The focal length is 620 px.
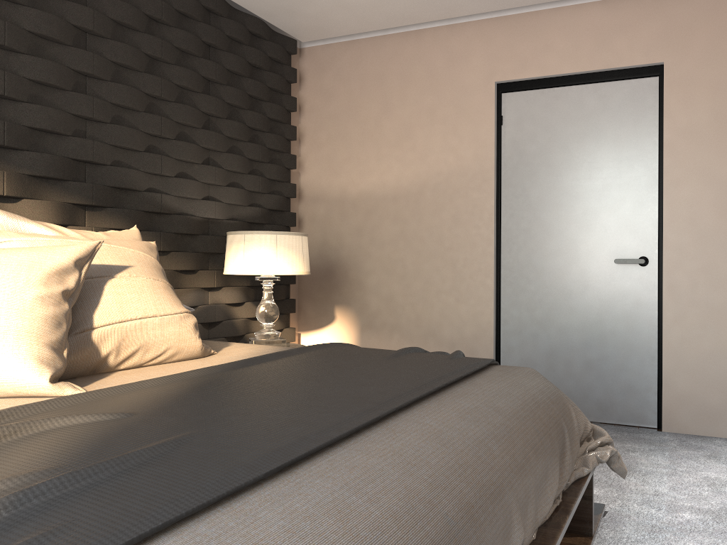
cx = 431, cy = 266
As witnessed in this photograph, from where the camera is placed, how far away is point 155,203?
3.19 metres

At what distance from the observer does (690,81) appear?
11.4 ft

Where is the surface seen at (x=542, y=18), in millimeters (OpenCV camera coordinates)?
(672, -1512, 3813)

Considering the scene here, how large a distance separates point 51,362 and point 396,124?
3063 mm

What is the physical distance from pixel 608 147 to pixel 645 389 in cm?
143

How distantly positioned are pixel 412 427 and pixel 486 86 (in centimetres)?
304

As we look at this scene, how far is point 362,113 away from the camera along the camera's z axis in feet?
14.1

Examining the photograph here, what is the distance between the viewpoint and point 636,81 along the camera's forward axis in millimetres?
3645

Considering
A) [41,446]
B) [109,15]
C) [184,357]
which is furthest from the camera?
[109,15]

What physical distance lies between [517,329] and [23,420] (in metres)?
3.05

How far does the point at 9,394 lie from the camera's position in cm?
141

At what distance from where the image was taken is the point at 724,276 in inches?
134

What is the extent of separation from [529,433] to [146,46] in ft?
9.04

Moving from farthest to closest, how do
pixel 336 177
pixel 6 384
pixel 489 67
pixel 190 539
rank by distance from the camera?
1. pixel 336 177
2. pixel 489 67
3. pixel 6 384
4. pixel 190 539

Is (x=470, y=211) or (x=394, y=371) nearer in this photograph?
(x=394, y=371)

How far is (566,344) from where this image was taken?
3.80 metres

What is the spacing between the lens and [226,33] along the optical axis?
12.1 ft

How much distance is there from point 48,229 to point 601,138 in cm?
289

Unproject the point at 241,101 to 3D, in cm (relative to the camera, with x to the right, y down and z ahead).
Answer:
(-116, -100, 379)

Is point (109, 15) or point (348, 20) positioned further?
point (348, 20)

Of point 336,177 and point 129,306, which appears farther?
point 336,177

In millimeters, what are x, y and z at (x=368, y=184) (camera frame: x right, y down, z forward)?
(-434, -559, 4286)

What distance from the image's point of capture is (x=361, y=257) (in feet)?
14.1
